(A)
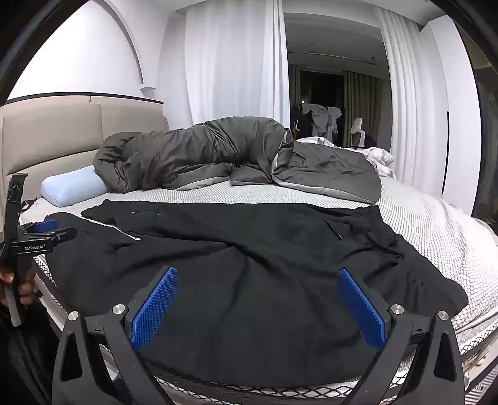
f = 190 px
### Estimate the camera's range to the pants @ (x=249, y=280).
about 7.9 inches

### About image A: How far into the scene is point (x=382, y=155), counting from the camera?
about 47.6 inches

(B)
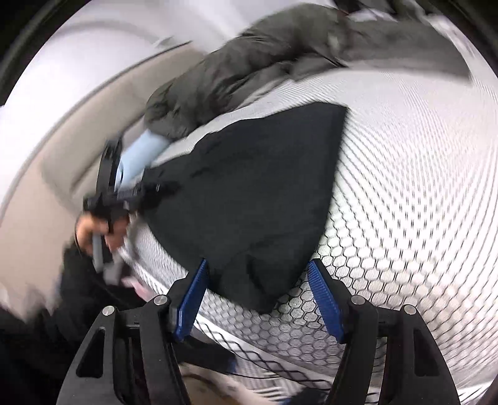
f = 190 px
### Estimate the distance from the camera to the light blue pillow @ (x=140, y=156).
about 33.4 inches

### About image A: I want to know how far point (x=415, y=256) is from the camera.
about 8.7 inches

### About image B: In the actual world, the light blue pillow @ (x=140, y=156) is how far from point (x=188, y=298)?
about 40.2 inches

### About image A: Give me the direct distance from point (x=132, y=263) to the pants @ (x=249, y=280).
about 6.5 inches

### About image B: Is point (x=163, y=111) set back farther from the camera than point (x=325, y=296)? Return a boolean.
true

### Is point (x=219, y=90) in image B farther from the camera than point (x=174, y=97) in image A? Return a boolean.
false

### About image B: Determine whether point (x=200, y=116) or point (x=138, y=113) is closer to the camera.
point (x=200, y=116)

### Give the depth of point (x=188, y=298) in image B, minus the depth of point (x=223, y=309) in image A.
-3.8 inches

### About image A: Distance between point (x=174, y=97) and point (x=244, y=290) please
about 102.6 inches

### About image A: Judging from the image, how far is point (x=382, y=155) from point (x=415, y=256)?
about 52.9 inches

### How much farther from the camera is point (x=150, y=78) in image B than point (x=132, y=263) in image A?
38.4 inches

